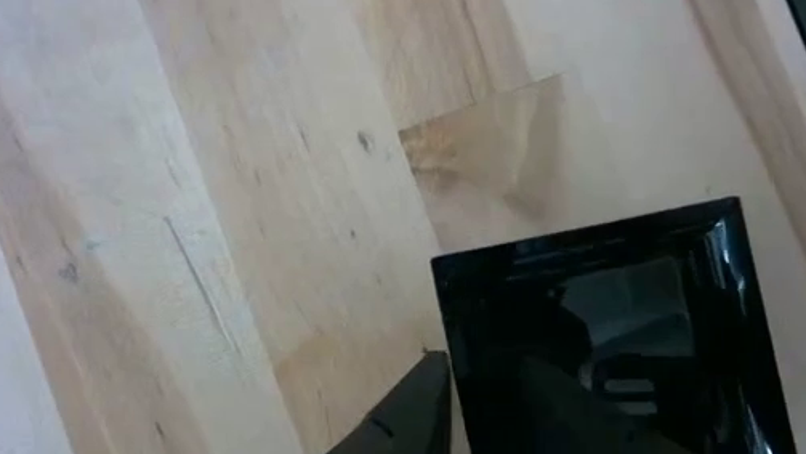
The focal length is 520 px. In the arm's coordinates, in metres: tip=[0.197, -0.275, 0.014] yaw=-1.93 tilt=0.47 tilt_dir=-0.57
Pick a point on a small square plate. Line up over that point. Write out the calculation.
Small square plate: at (633, 348)
Going straight down, the gripper lands at: (491, 377)
Gap right in the picture ≈ 0.025 m
Gap up in the picture ≈ 0.006 m
Picture right, in the arm's axes = (cos(yaw), sin(yaw)) = (cos(-1.93), sin(-1.93)) = (-0.352, -0.936)
Picture up, in the arm's axes = (-sin(yaw), cos(yaw)) = (0.936, -0.352)
Move = gap right * picture right + gap up * picture up = 0.025 * (-0.352, -0.936) + 0.006 * (0.936, -0.352) = (-0.003, -0.026) m
Goal = tip + move = (0.197, -0.275) + (-0.003, -0.026) = (0.194, -0.301) m
Length of the move = sqrt((-0.003)^2 + (-0.026)^2) = 0.026 m
Lined up already (within 0.02 m)? 0.026 >= 0.02, so no
